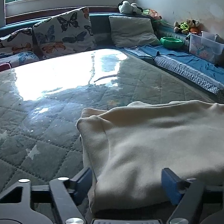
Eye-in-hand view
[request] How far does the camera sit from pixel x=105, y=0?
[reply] about 2.41 m
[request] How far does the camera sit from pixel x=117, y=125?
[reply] about 0.23 m
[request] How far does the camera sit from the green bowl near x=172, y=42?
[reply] about 1.83 m
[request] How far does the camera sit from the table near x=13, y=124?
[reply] about 0.26 m
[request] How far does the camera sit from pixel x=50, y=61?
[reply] about 0.50 m
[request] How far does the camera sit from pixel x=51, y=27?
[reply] about 1.56 m
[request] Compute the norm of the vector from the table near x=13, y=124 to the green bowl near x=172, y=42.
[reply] about 1.95 m
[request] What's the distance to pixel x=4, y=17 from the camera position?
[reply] about 1.41 m
